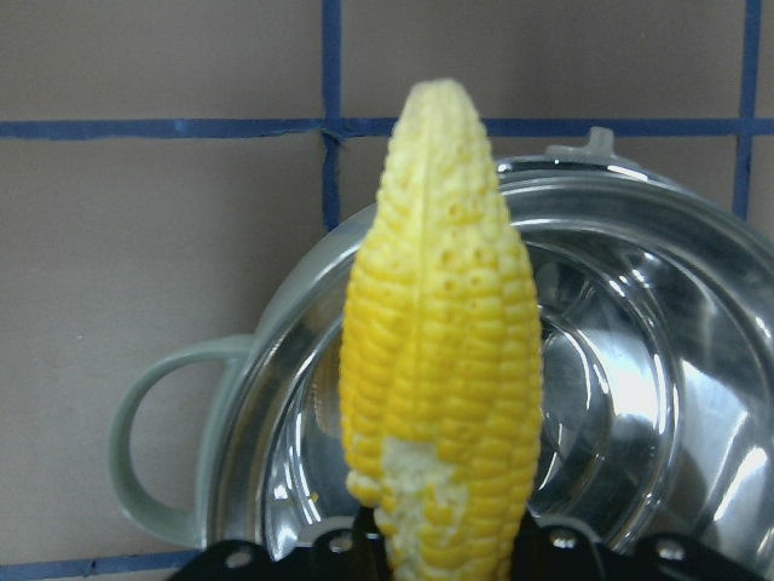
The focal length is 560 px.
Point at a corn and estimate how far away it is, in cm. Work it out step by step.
Pixel: (442, 378)
Edge pixels: (344, 330), (539, 330)
Size in the image = 539 − 344 = 195 px
Real size ≈ 3.8 cm
Depth = focal length × real size / size in the image = 560 × 3.8 / 195 = 10.9 cm
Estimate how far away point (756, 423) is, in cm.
19.9
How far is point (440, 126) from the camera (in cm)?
10.5
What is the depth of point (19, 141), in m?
0.262
